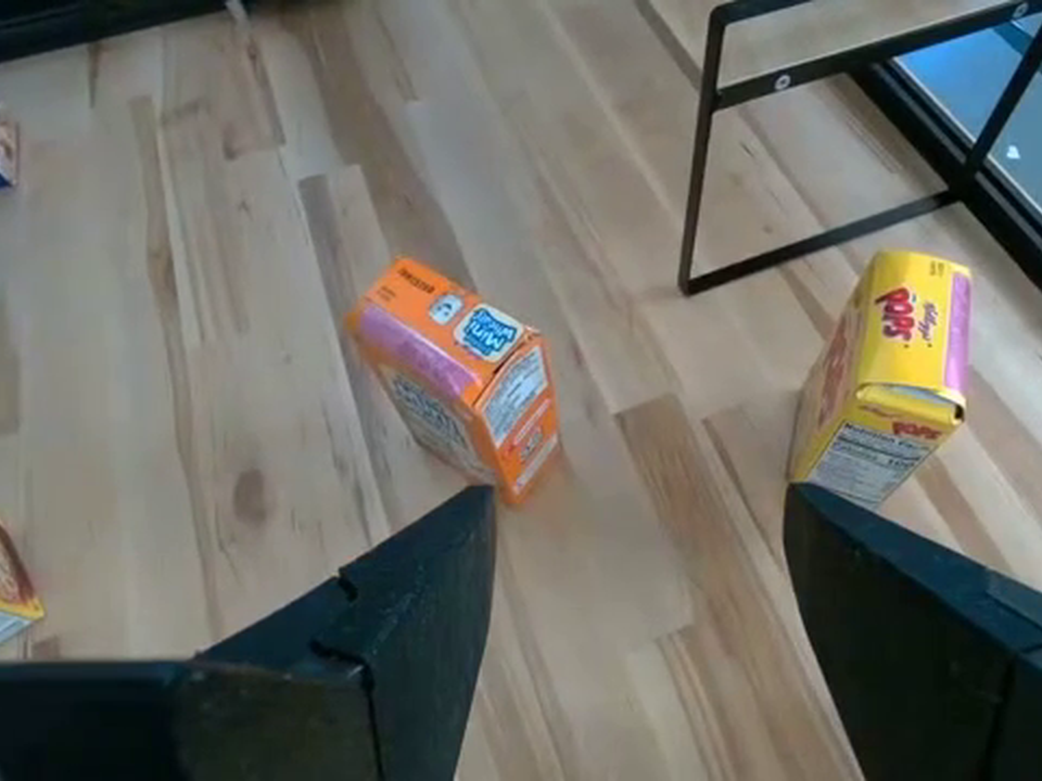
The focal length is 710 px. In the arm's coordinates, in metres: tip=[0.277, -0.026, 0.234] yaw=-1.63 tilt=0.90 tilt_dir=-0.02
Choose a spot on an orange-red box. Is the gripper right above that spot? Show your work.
Orange-red box: at (456, 380)
Going straight down, the gripper lands at: (631, 709)
Offset right in the picture: about -0.064 m
Offset up in the picture: about 0.100 m
Picture right, in the arm's axes = (cos(yaw), sin(yaw)) = (cos(-1.63), sin(-1.63)) = (-0.059, -0.998)
Picture up, in the arm's axes = (-sin(yaw), cos(yaw)) = (0.998, -0.059)
Move = offset right * picture right + offset up * picture up = -0.064 * (-0.059, -0.998) + 0.100 * (0.998, -0.059) = (0.104, 0.058) m
New position = tip + move = (0.277, -0.026) + (0.104, 0.058) = (0.381, 0.032) m
Length of the move = sqrt(0.104^2 + 0.058^2) = 0.119 m
Lined up (within 0.02 m)? 0.119 >= 0.02, so no
